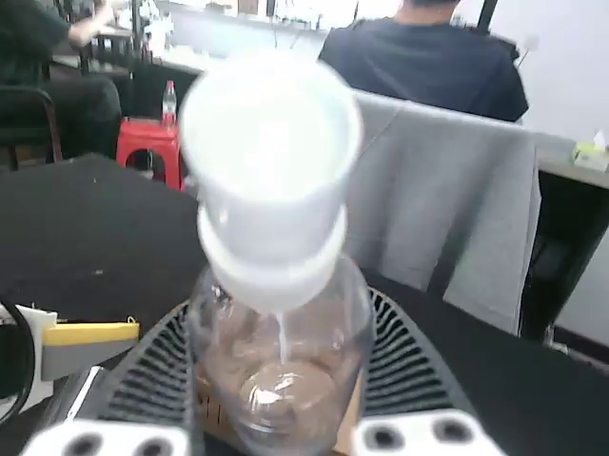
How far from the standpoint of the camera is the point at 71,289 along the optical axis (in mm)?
443

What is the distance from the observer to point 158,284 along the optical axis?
1.546 feet

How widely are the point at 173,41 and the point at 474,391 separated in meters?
2.71

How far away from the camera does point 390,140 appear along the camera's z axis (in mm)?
680

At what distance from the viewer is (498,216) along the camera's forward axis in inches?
25.34

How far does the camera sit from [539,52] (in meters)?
1.46

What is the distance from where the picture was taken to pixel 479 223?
67.0 cm

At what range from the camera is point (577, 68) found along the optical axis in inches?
55.38

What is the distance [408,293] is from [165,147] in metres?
1.57

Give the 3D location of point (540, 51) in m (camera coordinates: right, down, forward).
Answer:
(0.809, -0.579, 1.452)

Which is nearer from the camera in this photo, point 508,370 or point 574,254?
point 508,370

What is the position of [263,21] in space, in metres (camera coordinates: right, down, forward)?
(-0.189, -1.059, 2.261)

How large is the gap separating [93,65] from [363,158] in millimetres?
1886

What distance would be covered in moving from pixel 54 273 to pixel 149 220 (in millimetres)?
154

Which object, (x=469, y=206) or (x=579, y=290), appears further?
(x=579, y=290)

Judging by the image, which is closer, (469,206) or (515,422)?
(515,422)

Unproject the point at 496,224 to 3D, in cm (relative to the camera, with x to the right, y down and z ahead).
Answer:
(29.2, 0.1, 64.4)

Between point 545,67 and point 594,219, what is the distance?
0.57m

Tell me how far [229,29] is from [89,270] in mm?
2219

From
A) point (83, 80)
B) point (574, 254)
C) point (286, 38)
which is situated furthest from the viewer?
point (286, 38)

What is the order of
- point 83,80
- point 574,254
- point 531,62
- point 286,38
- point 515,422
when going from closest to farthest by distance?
point 515,422 < point 574,254 < point 531,62 < point 83,80 < point 286,38

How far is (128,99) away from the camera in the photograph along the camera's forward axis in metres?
2.16

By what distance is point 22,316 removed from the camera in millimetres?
207
